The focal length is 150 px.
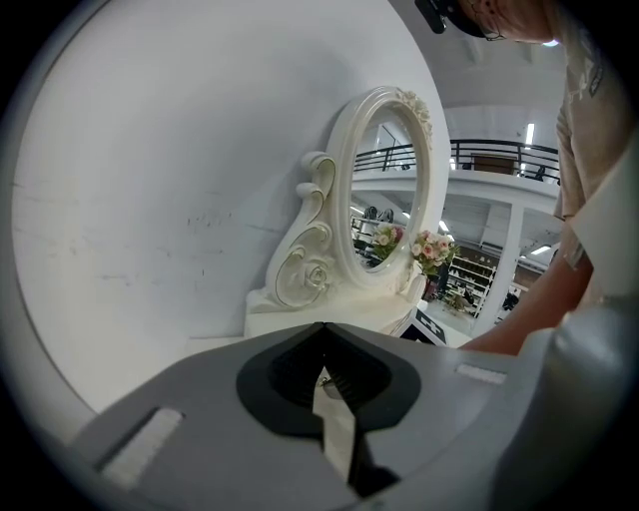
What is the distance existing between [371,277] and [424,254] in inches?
8.69

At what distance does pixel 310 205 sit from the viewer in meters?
0.273

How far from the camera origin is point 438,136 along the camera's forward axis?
62.5 cm

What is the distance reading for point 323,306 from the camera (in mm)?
372

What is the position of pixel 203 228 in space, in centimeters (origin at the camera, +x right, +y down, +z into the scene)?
(-20.2, -4.4, 21.9)

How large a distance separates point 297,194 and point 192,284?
272mm

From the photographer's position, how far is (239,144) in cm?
20.7

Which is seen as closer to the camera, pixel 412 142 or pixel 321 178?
pixel 321 178

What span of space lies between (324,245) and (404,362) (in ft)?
0.898

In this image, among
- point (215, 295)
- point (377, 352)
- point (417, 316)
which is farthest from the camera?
point (215, 295)

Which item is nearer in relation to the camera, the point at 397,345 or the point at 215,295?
the point at 397,345

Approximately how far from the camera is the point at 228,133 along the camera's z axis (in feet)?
0.623

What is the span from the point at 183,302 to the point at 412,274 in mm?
782

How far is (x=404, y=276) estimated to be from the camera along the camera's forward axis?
601 mm

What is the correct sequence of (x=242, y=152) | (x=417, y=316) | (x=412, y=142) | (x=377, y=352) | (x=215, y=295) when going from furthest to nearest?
1. (x=412, y=142)
2. (x=215, y=295)
3. (x=242, y=152)
4. (x=417, y=316)
5. (x=377, y=352)

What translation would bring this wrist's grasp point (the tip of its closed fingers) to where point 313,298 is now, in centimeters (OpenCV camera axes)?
(-2.6, 5.0, 22.4)

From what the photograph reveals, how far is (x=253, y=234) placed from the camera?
272mm

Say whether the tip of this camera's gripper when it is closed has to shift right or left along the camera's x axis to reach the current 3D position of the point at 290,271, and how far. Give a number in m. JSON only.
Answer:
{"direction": "left", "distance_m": 0.067}

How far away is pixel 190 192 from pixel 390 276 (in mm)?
610

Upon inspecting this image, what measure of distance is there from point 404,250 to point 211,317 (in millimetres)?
659

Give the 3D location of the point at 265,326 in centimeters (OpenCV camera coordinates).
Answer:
(-10.5, 13.8, 25.7)

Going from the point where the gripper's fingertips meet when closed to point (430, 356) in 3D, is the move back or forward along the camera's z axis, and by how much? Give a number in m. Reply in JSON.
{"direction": "back", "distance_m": 0.062}

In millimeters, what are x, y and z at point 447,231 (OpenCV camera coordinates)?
(4166, -743, 4065)

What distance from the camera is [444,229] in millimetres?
4058

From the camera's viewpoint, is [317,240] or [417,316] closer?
[417,316]

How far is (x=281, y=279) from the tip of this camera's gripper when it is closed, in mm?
186

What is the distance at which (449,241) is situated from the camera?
46.0 centimetres
